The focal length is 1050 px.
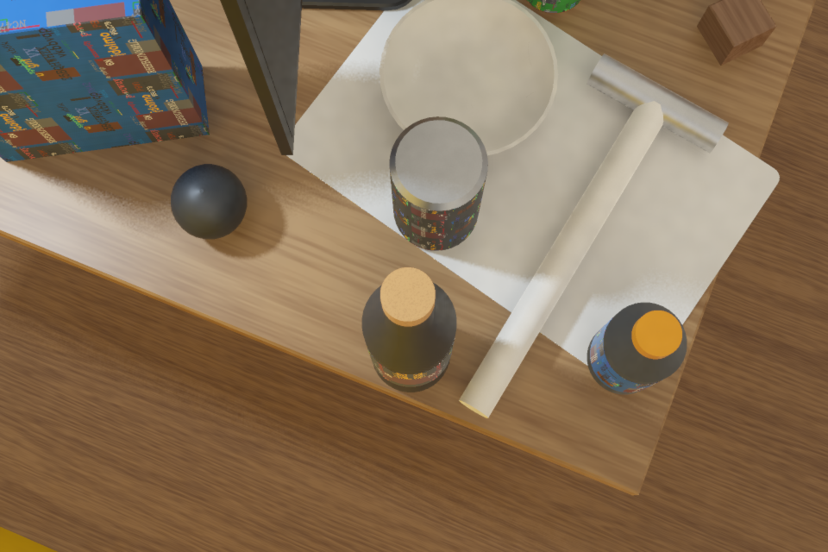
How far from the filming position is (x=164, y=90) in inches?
29.10

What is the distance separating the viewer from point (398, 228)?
2.649 ft

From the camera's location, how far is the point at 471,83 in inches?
32.92

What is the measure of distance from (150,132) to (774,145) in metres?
0.96

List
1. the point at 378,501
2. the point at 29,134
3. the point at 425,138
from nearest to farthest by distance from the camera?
the point at 425,138 < the point at 29,134 < the point at 378,501

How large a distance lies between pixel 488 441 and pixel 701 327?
1.067 feet

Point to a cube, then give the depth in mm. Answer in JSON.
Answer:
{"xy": [735, 28], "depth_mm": 810}

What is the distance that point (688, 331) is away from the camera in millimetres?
799

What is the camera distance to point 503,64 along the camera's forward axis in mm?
840

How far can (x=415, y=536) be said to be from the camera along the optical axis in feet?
4.45

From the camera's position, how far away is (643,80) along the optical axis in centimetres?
81.4

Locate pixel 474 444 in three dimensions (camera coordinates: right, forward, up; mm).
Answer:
(80, 1381, -221)

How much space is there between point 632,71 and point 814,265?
0.73 meters

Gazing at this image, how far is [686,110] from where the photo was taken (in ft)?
2.65

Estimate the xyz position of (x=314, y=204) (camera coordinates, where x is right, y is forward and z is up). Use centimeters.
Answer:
(-7.8, 82.1, 5.6)

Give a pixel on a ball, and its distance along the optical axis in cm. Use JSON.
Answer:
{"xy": [209, 201], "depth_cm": 76.5}

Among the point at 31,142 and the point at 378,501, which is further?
the point at 378,501

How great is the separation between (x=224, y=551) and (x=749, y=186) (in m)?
0.85

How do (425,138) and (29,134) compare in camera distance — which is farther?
(29,134)
